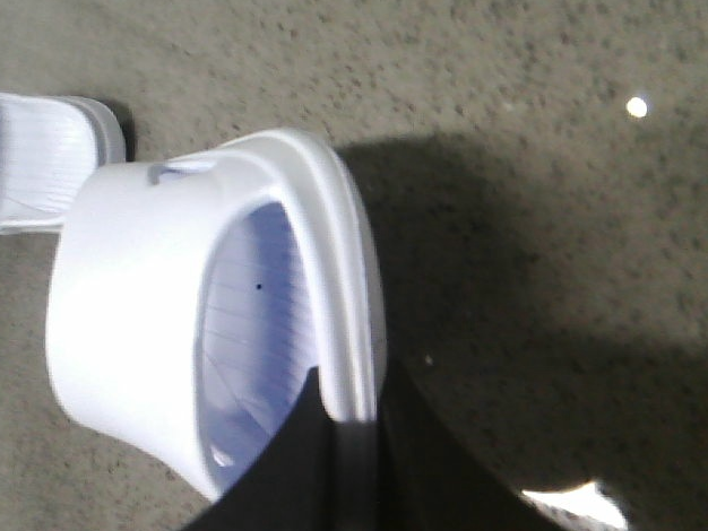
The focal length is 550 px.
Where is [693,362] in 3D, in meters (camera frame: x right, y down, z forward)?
(0.080, 0.023, 0.132)

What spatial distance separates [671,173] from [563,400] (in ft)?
0.213

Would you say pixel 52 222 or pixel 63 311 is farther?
pixel 52 222

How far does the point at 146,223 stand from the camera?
0.132 m

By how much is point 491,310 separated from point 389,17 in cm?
12.1

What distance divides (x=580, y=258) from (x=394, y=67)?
103 millimetres

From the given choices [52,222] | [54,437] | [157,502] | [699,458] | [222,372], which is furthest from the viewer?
[54,437]

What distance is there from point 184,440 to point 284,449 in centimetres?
4.8

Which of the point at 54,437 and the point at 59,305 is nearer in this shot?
the point at 59,305

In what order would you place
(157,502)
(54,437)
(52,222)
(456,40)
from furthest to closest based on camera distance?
(54,437) → (52,222) → (157,502) → (456,40)

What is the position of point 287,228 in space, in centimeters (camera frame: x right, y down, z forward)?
(-1.8, -1.0, 14.8)

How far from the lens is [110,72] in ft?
1.234

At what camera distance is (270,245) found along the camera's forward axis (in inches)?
6.02

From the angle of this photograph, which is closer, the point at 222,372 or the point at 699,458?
the point at 699,458

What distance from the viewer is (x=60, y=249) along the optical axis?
0.144 m

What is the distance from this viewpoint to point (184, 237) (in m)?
0.123

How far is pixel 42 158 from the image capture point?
0.324m

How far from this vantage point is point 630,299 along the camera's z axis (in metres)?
0.143

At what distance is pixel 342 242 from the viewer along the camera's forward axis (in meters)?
0.103

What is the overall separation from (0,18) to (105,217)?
592 millimetres

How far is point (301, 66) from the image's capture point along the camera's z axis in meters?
0.245

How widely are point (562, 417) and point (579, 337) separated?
0.86 inches

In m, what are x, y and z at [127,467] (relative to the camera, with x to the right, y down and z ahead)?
(-0.116, 0.103, 0.289)
